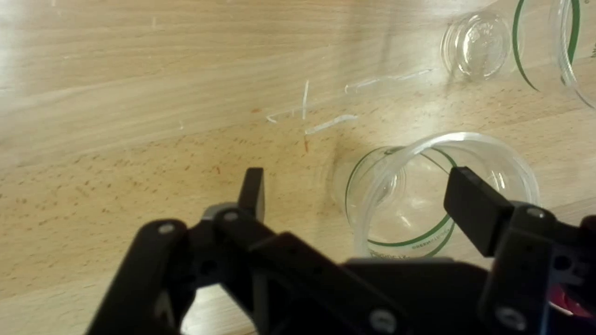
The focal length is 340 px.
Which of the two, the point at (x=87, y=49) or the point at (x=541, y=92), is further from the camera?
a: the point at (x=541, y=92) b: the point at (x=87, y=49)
a
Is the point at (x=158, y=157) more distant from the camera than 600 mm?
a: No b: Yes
a
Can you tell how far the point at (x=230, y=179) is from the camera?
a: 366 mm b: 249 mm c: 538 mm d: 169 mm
b
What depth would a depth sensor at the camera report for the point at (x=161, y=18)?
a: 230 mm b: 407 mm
a
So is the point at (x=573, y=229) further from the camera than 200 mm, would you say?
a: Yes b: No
b
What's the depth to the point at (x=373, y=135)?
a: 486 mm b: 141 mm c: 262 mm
c
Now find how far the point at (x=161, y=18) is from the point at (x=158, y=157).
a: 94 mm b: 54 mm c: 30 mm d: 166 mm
a
